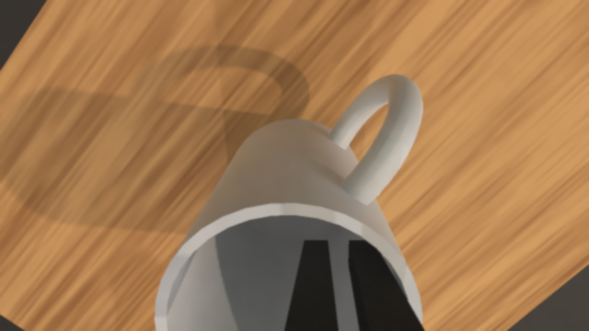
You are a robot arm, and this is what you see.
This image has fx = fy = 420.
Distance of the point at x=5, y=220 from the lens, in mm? 226
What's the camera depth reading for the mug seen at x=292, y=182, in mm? 112
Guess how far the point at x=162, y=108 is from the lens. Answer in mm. 207
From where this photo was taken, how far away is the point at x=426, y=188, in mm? 217
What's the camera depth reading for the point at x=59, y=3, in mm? 194
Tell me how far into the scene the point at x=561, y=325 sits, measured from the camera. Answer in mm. 239
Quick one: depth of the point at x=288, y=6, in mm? 193
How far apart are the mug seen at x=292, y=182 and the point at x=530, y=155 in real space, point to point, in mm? 156
